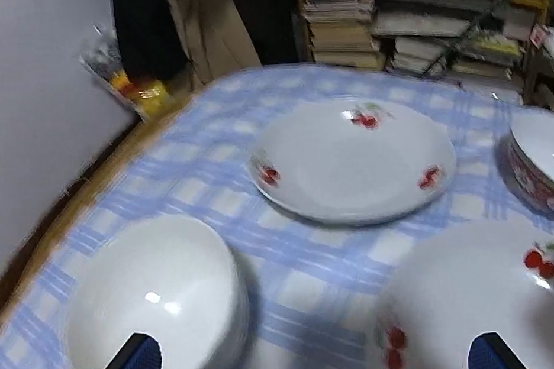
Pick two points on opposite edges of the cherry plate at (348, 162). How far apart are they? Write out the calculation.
Physical size ≈ 18.6 cm
Edges: (249, 157), (455, 167)
Apparent size = √((455 - 249)² + (167 - 157)²) = 206 px
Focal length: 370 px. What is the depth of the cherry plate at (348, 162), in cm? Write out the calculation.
Distance = focal length × physical size / apparent size = 370 × 18.6 / 206 = 33.4 cm
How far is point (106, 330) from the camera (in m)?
0.237
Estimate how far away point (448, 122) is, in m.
0.372
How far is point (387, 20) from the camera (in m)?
0.913
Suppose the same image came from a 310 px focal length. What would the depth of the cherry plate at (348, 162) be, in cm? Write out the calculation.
Distance = focal length × physical size / apparent size = 310 × 18.6 / 206 = 28.0 cm
